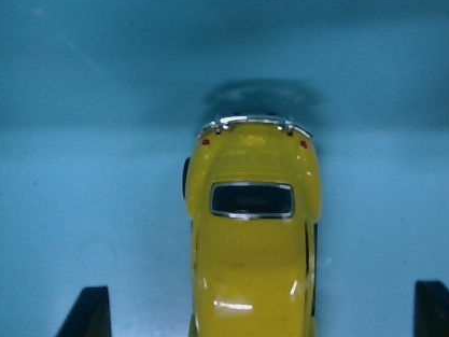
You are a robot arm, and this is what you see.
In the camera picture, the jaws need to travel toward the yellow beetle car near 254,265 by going up.
